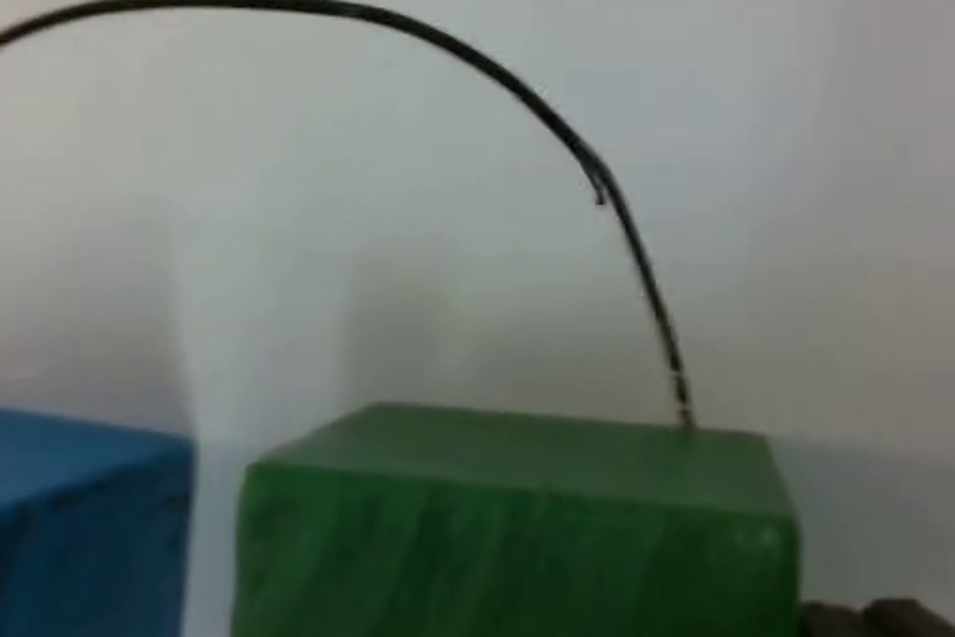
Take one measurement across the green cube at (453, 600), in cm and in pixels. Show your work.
Physical span ≈ 4.9 cm
Opposite edges: (235, 600), (798, 600)
Apparent span = 798 - 235 = 563 px
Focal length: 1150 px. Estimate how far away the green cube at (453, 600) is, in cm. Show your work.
Depth = focal length × physical span / apparent span = 1150 × 4.9 / 563 = 10.0 cm
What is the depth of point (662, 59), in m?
0.143
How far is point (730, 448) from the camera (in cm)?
13.1
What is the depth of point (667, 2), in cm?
14.2
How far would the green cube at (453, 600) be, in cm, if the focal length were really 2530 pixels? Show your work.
Depth = focal length × physical span / apparent span = 2530 × 4.9 / 563 = 22.0 cm
